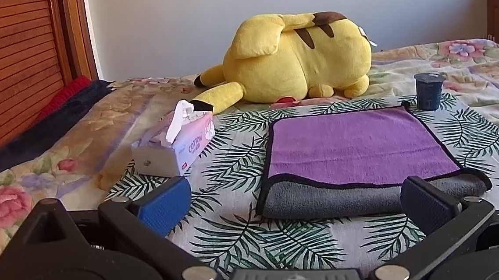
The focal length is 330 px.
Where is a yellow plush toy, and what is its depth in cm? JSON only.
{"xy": [298, 56], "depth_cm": 81.1}
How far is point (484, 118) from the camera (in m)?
0.58
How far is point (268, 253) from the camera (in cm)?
31.2
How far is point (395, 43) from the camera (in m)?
1.85
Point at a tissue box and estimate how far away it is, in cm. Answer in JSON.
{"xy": [155, 156], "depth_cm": 46.7}
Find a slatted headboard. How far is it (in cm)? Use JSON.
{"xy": [21, 54], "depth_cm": 60.7}
